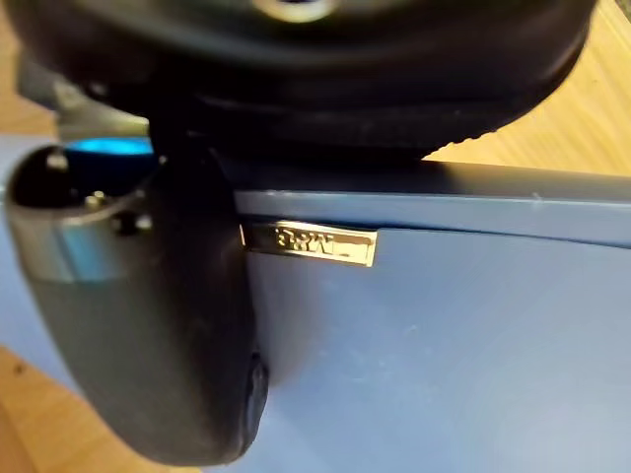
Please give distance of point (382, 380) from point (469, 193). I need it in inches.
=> approximately 2.3 inches
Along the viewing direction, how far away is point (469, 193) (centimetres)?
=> approximately 6.2 centimetres
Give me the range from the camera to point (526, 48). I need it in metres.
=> approximately 0.047 metres
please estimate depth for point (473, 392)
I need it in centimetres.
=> approximately 8.5 centimetres
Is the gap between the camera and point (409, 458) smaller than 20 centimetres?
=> yes
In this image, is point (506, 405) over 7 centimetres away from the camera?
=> yes
